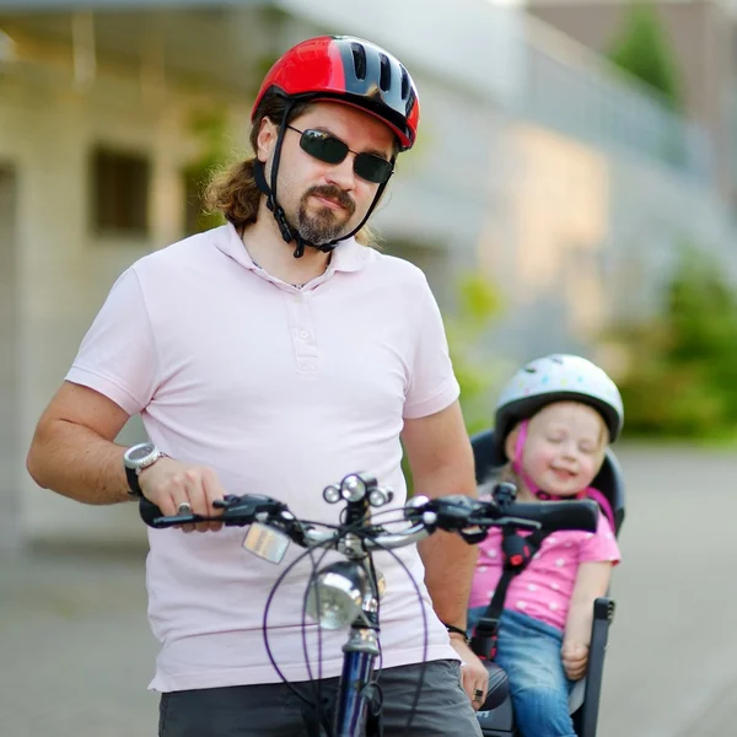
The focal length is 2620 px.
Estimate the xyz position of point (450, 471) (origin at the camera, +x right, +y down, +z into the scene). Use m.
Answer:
(0.17, 0.22, 5.56)

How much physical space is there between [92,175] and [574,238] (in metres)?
21.8

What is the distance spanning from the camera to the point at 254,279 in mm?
4978

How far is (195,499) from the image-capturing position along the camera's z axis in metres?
4.25

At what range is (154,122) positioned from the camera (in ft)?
64.1

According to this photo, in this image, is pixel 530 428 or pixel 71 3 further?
pixel 71 3

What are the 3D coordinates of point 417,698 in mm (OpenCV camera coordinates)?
(86, 587, 4670)

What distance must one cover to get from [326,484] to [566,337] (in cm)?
3400

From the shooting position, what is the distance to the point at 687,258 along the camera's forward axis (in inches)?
1798

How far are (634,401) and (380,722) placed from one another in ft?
113

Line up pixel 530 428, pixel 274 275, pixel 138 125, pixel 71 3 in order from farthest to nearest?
1. pixel 138 125
2. pixel 71 3
3. pixel 530 428
4. pixel 274 275

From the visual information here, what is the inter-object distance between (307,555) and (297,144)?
82 cm

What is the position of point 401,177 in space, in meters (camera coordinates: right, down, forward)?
(0.28, -1.64, 22.54)

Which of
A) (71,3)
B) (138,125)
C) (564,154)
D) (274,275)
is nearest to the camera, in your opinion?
(274,275)

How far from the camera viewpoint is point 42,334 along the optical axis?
18.2 m

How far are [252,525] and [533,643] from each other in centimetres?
284

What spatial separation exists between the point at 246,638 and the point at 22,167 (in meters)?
13.4

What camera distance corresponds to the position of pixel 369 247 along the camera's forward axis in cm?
555

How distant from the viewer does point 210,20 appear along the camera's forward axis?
1597 cm

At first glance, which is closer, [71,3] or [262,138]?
[262,138]

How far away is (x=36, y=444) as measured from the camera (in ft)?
16.1

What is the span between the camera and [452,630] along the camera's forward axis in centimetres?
580

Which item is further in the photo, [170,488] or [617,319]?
[617,319]
